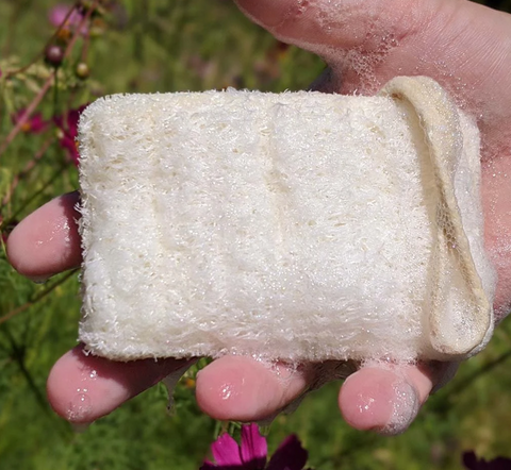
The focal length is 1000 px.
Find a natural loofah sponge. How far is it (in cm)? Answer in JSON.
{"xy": [283, 224], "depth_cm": 27.5}
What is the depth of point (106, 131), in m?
0.27
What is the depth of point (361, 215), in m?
0.28
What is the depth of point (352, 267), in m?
0.27
